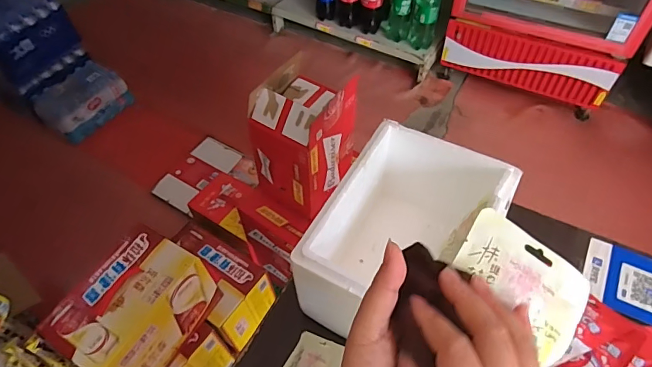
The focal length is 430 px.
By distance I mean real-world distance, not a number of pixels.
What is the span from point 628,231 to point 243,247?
4.881ft

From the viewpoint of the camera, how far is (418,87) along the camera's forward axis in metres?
1.914

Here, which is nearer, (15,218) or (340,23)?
(15,218)

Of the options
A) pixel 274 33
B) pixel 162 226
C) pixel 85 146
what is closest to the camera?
pixel 162 226

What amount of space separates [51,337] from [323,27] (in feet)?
5.480

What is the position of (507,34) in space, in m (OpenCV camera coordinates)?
(0.718, -0.588, 1.694)

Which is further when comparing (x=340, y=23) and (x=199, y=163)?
(x=340, y=23)

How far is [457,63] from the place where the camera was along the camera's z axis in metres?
1.805

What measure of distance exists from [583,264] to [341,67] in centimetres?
163.2

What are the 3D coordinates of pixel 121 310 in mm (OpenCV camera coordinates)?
(-382, 237, 798)

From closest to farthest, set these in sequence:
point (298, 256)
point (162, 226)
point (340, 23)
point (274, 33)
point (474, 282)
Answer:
point (474, 282) → point (298, 256) → point (162, 226) → point (340, 23) → point (274, 33)

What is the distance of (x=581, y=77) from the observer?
1634 millimetres

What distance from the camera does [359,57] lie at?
204.3 cm

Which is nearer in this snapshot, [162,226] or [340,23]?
[162,226]

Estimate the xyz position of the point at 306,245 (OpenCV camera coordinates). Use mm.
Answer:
(-23, 74, 515)

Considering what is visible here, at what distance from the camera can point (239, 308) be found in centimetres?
101.1

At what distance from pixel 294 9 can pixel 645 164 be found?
1657 mm

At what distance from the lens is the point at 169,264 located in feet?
2.847

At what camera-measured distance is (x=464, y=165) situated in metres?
0.616

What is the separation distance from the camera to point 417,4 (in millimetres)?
1756

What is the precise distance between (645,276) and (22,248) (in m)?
1.883

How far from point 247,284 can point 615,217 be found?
1.511m

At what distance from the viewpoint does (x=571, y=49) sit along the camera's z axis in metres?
1.603
